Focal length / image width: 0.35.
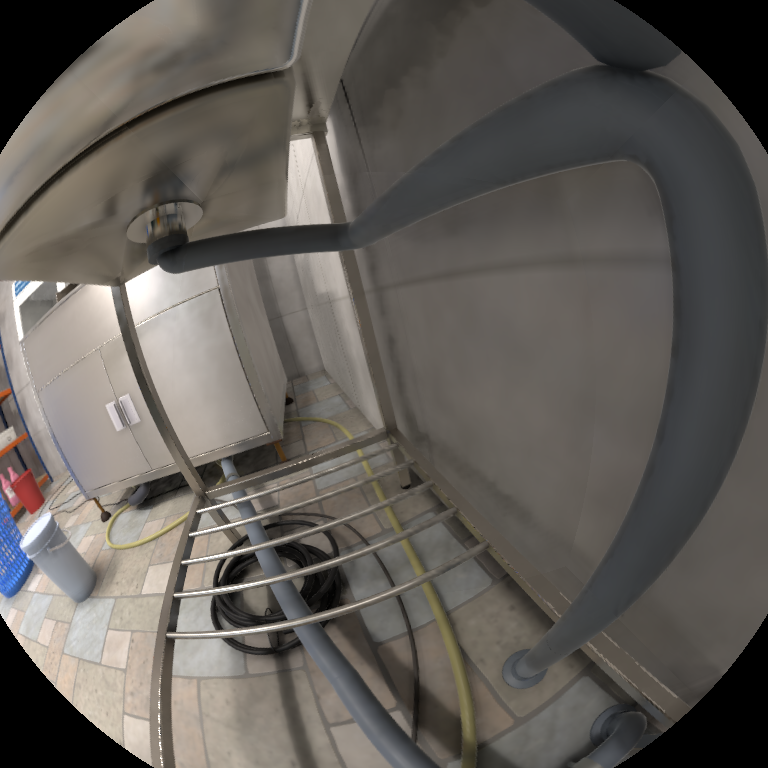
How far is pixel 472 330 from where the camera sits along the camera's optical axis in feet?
0.912

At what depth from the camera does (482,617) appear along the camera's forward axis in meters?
0.280

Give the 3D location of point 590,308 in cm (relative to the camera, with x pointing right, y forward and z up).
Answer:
(14.0, 14.1, 5.1)

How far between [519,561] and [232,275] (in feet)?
2.912

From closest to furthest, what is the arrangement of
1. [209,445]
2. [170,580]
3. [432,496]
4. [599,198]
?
1. [599,198]
2. [170,580]
3. [432,496]
4. [209,445]

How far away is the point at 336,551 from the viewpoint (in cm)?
43.3

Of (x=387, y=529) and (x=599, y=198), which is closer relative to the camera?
(x=599, y=198)

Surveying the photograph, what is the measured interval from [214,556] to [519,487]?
440 millimetres

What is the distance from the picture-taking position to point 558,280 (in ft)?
0.517

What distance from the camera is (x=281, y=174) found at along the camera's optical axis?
21.9cm

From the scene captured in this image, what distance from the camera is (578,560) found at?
195 mm

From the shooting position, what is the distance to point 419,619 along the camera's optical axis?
0.305 metres

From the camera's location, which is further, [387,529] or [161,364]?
[161,364]

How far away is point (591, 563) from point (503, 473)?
161mm

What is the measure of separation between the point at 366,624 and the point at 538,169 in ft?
1.742

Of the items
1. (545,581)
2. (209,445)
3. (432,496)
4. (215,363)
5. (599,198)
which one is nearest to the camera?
(599,198)

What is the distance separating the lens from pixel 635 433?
12.8 cm

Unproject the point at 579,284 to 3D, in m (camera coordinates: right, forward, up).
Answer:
(0.134, 0.142, 0.068)

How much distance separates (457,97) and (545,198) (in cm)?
13.7

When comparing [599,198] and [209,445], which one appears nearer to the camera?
[599,198]

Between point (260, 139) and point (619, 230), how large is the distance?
0.893 feet

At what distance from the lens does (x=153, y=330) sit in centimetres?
54.9

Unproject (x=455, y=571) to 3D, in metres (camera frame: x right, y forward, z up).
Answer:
(0.123, 0.376, -0.324)
